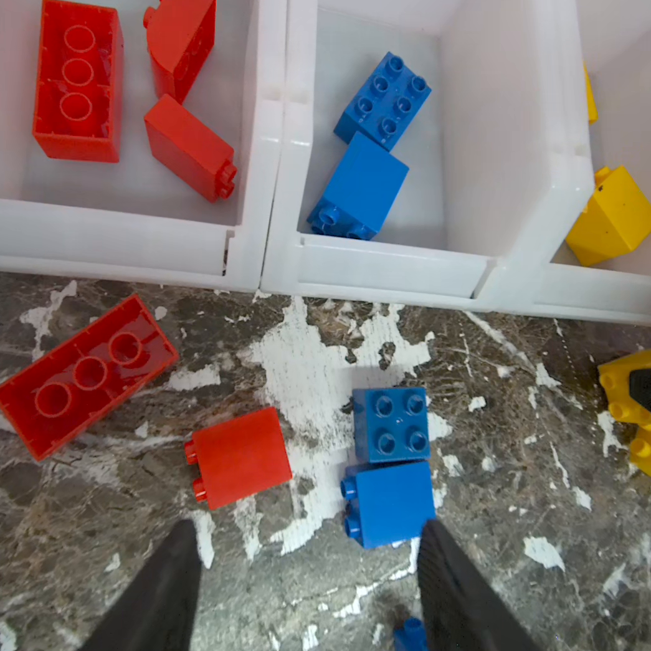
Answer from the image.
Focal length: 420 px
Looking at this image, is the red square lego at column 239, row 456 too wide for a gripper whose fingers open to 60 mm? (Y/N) N
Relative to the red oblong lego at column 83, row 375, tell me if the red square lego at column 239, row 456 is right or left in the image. right
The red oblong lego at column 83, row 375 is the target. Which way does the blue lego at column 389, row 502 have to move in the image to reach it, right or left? left
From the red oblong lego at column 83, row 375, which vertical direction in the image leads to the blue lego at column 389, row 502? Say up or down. down
